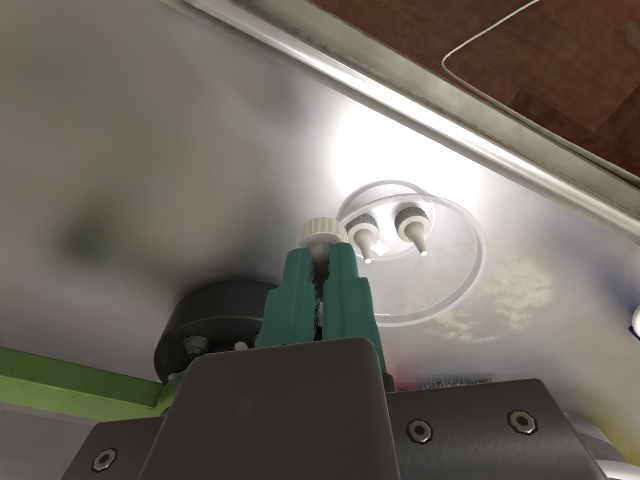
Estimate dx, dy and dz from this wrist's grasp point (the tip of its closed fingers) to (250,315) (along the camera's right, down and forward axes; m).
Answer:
(-0.060, 0.049, 0.126)

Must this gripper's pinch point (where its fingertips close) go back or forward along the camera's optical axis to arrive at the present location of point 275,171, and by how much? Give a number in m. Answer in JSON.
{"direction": "forward", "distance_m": 0.097}

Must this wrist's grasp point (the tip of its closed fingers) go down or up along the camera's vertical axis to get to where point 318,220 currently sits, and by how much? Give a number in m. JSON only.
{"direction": "up", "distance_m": 0.024}

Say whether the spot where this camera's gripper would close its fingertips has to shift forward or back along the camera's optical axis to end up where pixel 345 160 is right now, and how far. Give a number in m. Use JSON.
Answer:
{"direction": "forward", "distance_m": 0.093}

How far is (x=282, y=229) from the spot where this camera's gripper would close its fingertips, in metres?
0.134

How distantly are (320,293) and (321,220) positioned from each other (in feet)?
0.134

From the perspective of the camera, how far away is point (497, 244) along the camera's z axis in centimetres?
29.7

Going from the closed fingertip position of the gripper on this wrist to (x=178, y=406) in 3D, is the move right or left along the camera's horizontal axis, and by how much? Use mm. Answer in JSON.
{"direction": "left", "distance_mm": 22}

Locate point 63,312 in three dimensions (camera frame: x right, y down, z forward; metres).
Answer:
(-0.259, 0.073, 0.343)

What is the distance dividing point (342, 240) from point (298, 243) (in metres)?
0.021

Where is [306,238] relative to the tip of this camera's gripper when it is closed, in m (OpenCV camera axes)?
(-0.008, -0.015, 0.002)

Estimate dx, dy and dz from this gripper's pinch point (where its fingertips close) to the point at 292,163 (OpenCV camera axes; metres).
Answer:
(-0.022, -0.071, 0.094)

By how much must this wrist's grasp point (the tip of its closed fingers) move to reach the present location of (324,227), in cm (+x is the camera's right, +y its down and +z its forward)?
(0.0, -2.0, 0.4)

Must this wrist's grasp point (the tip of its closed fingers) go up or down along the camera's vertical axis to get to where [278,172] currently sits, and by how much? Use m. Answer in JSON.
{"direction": "up", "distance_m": 0.065}

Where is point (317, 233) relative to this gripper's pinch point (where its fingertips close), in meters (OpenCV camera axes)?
(-0.003, -0.017, 0.001)

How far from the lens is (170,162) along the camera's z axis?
25.0 cm

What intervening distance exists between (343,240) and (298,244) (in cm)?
2.2

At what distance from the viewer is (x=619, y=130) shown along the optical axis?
104.3 cm

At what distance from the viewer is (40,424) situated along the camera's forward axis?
42.4 cm

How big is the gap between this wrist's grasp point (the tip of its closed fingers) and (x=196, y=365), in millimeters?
105
